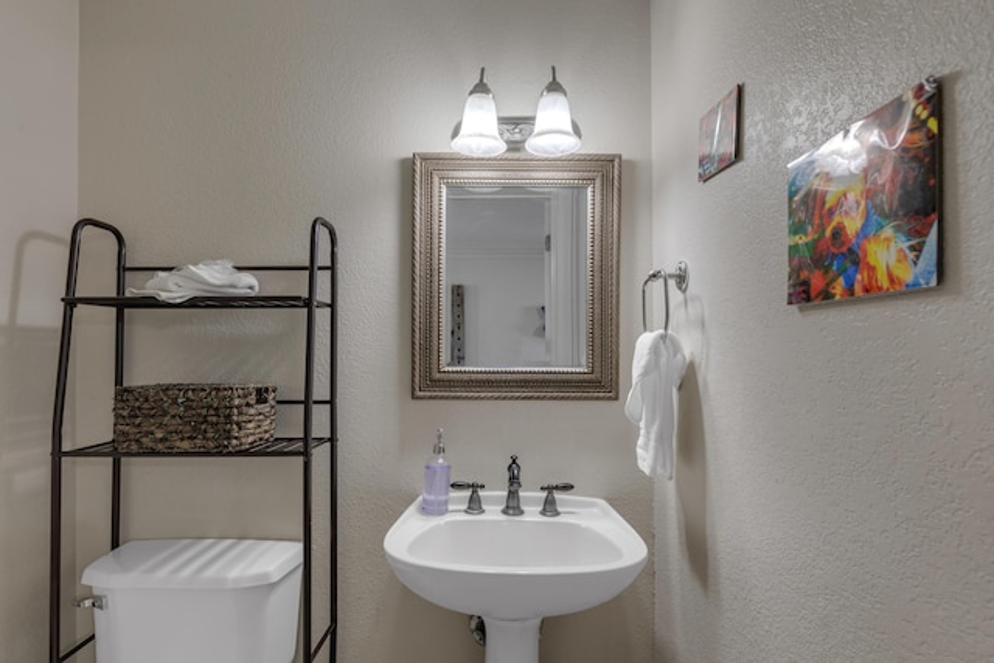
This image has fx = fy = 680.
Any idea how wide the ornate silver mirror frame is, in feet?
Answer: 1.9ft
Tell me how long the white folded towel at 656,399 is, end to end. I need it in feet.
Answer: 1.0ft
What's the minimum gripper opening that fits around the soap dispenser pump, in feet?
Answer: 0.2ft
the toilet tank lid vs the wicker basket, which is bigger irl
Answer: the toilet tank lid
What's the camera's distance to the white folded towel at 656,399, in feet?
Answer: 4.7ft
